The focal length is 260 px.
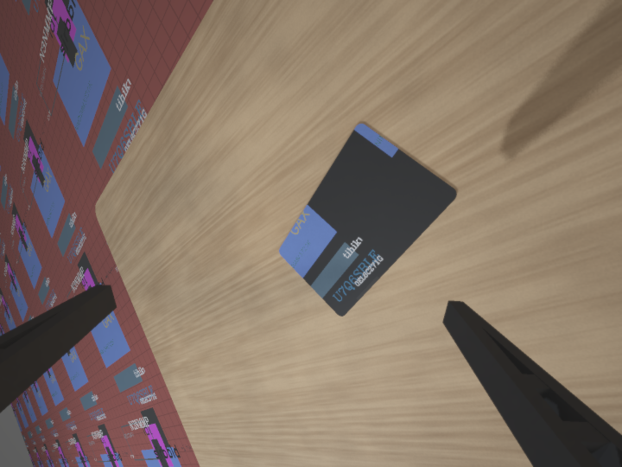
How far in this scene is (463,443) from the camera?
122mm

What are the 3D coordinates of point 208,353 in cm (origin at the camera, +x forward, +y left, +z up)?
(22.3, 8.7, -10.1)

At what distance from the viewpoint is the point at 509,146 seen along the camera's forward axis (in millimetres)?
95

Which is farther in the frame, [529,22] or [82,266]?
[82,266]

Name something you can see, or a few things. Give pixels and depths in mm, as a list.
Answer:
- card [363, 218]: 128 mm

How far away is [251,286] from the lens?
0.591ft

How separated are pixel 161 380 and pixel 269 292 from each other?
20.8 centimetres

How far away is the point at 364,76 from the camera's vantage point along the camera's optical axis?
11.7cm

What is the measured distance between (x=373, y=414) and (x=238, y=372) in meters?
0.110

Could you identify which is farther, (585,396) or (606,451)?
(585,396)

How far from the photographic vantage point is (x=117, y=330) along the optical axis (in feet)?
1.053

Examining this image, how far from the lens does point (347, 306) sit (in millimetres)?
142

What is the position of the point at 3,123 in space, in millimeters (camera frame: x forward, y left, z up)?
(423, 494, 177)

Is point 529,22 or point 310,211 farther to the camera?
point 310,211

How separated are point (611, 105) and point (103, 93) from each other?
1.101 ft

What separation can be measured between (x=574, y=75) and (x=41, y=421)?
119.6 centimetres

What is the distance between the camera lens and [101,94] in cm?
24.2

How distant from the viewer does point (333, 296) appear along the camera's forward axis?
0.477 feet
